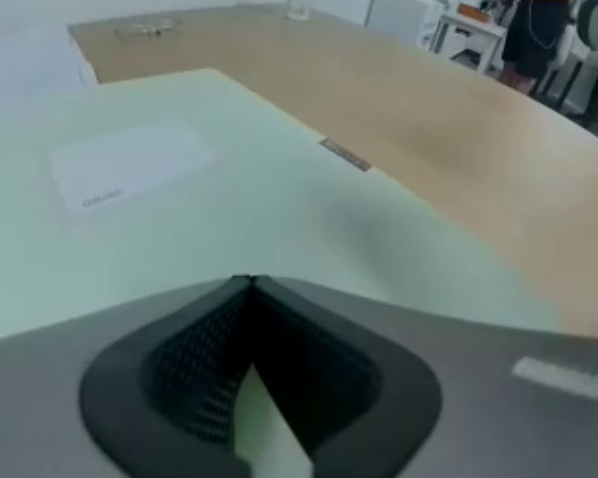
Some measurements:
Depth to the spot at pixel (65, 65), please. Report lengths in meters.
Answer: Looks like 0.259 m.
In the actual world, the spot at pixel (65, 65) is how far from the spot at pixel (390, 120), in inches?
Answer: Just about 17.2 in.
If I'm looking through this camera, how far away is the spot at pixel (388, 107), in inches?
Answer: Around 15.3 in.
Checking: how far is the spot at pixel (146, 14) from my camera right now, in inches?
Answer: That's 18.3 in.
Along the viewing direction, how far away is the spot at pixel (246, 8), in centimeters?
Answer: Estimated at 61.0 cm.
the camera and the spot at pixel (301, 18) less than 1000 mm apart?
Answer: yes
